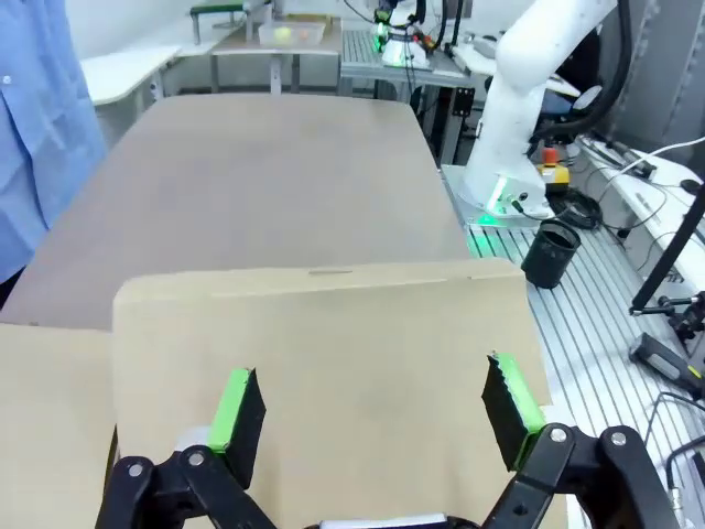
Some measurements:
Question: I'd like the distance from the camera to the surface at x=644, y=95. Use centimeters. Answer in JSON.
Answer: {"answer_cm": 228.9}

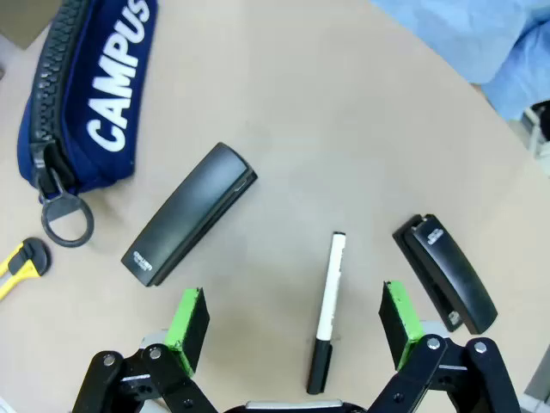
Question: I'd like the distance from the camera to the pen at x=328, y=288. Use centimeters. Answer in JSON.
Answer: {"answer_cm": 24.7}

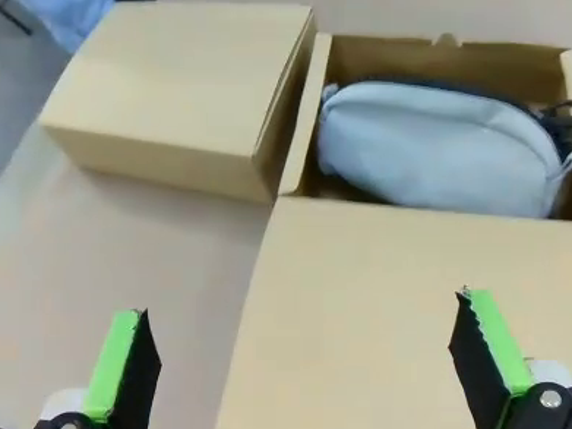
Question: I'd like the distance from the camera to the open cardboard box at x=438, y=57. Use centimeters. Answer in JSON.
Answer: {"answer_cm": 46.8}

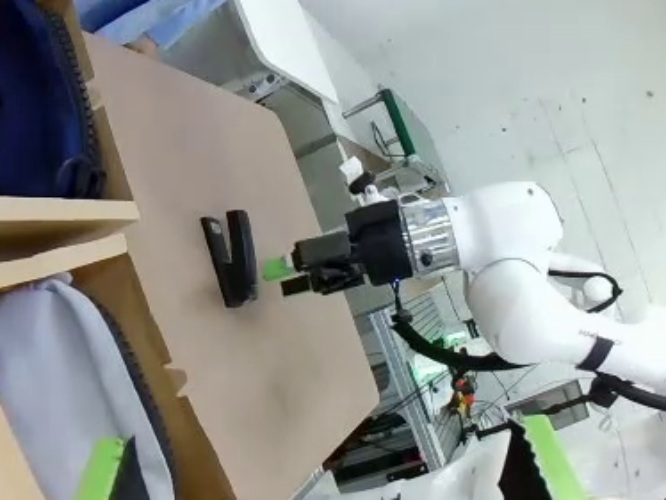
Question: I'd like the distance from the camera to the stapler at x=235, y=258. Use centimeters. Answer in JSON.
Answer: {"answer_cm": 78.4}

